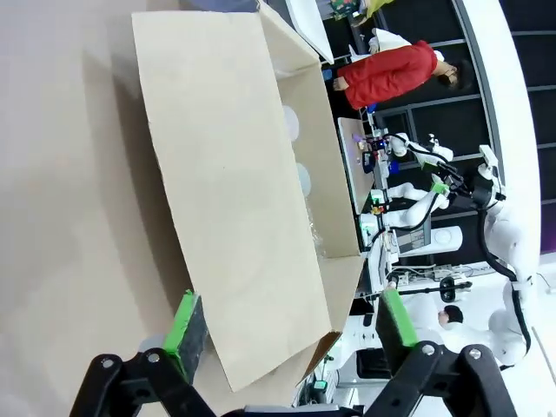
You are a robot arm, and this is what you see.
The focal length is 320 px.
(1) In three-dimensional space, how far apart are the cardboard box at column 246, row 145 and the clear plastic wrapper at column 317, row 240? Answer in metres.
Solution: 0.339
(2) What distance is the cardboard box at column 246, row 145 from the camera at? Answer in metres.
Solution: 0.261
